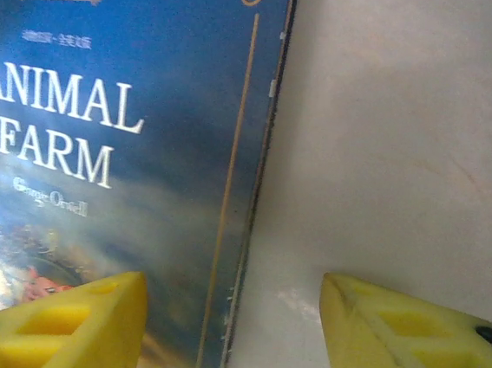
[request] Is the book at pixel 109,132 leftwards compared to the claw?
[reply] Yes
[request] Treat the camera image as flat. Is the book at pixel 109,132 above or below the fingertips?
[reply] Above
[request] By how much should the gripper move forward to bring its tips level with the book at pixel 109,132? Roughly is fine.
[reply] Approximately 1 in
